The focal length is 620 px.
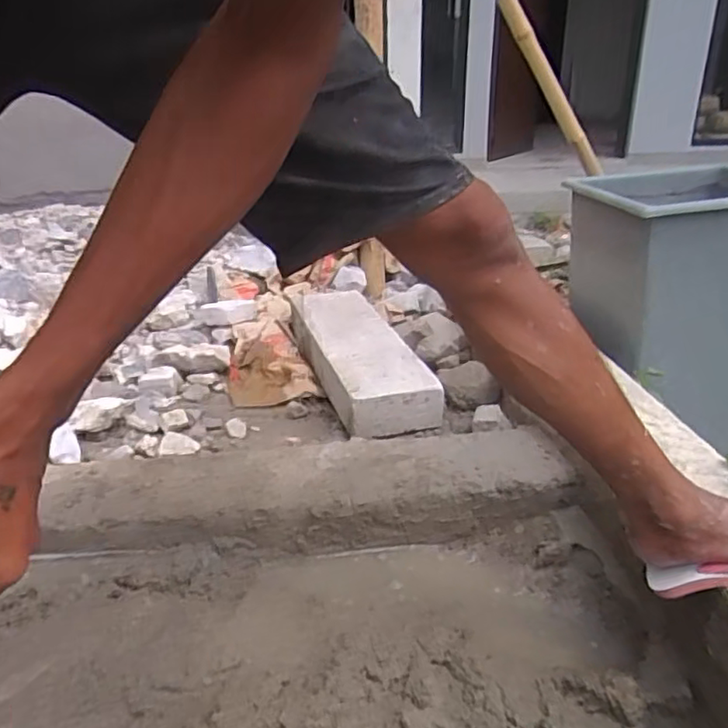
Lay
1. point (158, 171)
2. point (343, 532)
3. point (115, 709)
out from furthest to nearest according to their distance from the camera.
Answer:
point (343, 532), point (115, 709), point (158, 171)

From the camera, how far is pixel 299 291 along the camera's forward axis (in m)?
1.922

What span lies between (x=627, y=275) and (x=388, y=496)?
62.2 cm

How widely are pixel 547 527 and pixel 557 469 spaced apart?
0.319 feet

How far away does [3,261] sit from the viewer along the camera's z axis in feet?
6.390

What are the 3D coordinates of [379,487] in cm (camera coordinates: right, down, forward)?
(2.6, 20.3, 101.6)

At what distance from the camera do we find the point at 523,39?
1.868m

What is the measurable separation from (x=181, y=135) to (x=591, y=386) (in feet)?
1.522

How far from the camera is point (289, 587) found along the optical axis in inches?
36.91

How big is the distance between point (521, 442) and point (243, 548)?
1.723 feet

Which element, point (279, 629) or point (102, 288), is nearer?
point (102, 288)

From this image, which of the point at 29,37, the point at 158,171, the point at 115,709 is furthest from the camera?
the point at 115,709

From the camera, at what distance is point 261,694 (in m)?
0.652

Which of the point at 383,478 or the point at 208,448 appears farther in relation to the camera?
the point at 208,448

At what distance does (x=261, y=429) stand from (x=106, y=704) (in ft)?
2.347

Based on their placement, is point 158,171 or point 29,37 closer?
point 158,171

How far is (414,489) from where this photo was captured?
101.9 centimetres

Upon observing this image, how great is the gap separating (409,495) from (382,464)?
109 mm

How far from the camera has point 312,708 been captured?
2.070 ft

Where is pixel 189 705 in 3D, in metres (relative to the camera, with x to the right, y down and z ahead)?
(-0.186, 0.365, 0.662)

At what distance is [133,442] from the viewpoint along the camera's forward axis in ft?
4.227

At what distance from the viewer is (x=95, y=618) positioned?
0.781 m

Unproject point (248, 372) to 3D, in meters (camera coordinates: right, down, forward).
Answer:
(-0.289, 0.020, 1.553)
